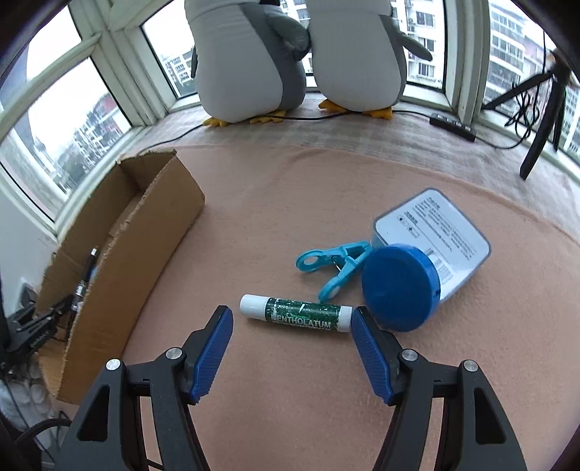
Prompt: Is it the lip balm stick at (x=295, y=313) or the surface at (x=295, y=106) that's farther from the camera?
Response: The farther one is the surface at (x=295, y=106).

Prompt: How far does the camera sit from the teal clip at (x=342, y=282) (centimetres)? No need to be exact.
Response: I'd say 14cm.

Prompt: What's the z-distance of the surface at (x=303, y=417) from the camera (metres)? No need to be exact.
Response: Approximately 0.11m.

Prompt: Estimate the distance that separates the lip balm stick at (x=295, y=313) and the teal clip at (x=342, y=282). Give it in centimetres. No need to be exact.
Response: I'd say 3cm.

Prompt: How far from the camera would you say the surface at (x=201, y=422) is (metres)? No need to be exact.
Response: It's 0.11m away.

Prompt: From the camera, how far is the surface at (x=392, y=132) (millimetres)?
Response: About 224mm from the camera.

